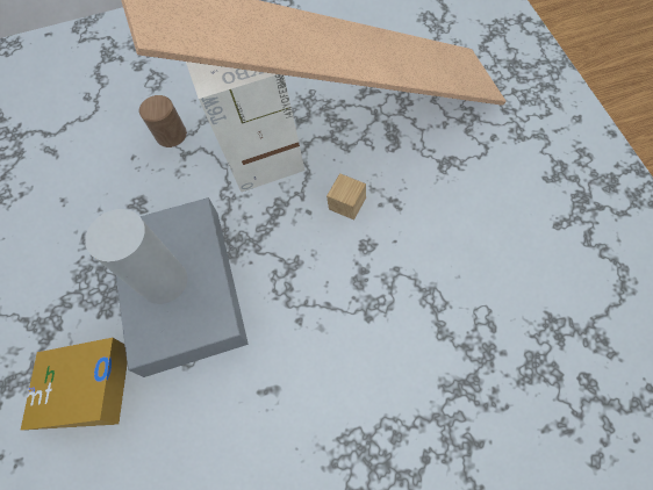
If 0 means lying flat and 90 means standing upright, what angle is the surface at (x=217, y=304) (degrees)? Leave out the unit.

0

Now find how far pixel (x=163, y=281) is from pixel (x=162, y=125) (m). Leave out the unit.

0.124

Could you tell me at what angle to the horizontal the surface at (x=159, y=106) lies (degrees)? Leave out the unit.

0

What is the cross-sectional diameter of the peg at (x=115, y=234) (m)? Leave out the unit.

0.028

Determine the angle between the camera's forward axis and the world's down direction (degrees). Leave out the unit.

25

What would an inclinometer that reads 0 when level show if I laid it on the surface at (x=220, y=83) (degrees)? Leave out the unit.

0

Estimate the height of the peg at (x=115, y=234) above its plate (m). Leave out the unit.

0.062

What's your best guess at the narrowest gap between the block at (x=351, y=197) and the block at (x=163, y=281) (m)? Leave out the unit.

0.070

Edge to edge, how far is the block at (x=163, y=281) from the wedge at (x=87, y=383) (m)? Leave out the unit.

0.006

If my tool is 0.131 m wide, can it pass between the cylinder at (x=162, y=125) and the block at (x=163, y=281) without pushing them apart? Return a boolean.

False

